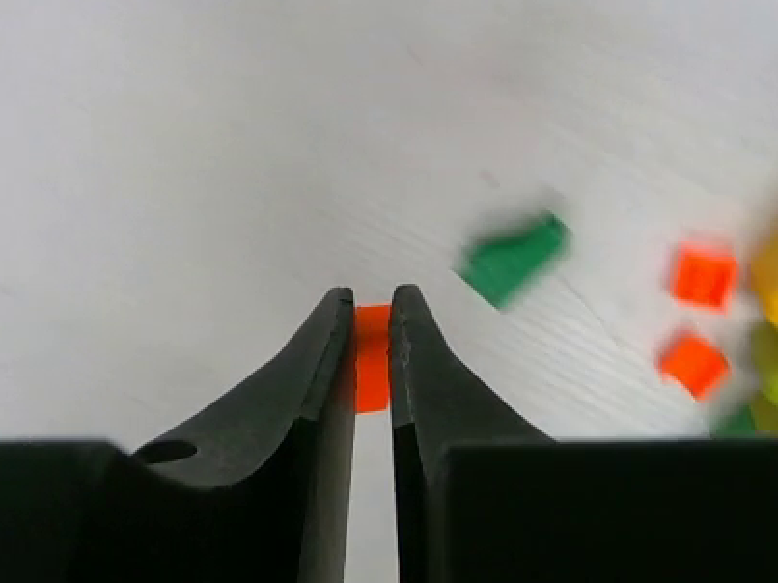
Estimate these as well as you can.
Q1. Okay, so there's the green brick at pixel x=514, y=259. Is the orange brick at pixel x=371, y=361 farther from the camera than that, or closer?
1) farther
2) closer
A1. 2

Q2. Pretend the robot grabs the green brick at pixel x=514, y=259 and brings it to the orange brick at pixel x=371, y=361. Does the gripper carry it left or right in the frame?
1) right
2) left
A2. 2

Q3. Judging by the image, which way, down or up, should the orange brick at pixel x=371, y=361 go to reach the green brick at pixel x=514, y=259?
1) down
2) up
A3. 2

